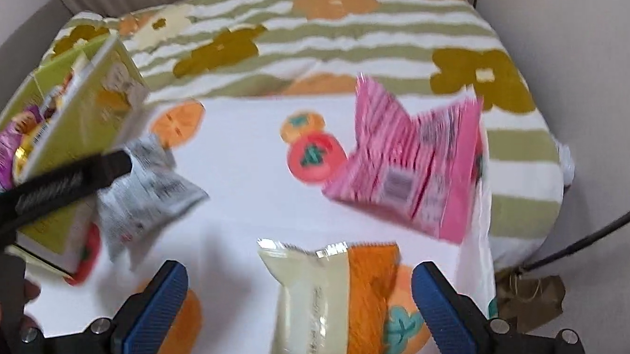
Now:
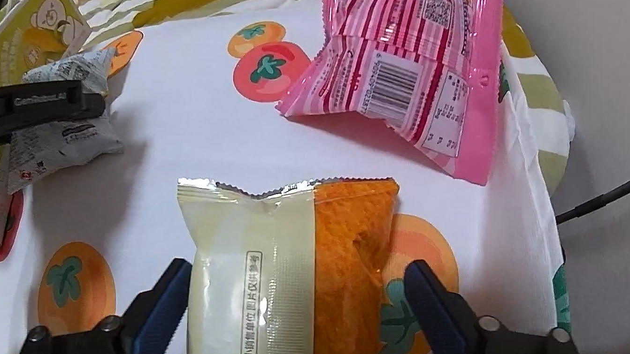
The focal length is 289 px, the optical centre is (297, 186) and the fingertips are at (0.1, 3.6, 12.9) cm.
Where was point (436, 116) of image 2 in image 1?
[425, 203]
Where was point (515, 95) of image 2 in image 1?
[484, 183]
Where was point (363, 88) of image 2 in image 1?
[380, 188]
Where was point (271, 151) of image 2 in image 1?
[317, 221]
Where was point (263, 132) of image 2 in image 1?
[310, 207]
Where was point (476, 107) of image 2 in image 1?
[455, 194]
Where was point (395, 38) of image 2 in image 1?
[401, 154]
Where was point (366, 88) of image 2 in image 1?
[382, 188]
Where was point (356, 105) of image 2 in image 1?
[375, 198]
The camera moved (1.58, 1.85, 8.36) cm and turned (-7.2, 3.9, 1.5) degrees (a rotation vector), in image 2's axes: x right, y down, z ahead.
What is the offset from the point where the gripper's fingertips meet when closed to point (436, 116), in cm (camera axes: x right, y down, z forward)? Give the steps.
In image 1: (425, 203)
Lens distortion: too large to triangulate
Estimated depth ≈ 12.6 cm
Right of the camera ≈ 6.8 cm
Down from the camera ≈ -3.4 cm
From the fingertips = (right, down, depth) - fingertips = (6.8, -3.4, 12.6) - (0.1, 3.6, 12.9) = (6.7, -7.0, -0.3) cm
If I closed now, would that point be between the fingertips? no
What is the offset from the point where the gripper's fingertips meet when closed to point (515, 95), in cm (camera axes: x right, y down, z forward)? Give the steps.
In image 1: (484, 183)
Lens distortion: too large to triangulate
Estimated depth ≈ 11.8 cm
Right of the camera ≈ 11.9 cm
Down from the camera ≈ -5.0 cm
From the fingertips = (right, down, depth) - fingertips = (11.9, -5.0, 11.8) - (0.1, 3.6, 12.9) = (11.8, -8.6, -1.1) cm
If I closed now, would that point be between the fingertips? no
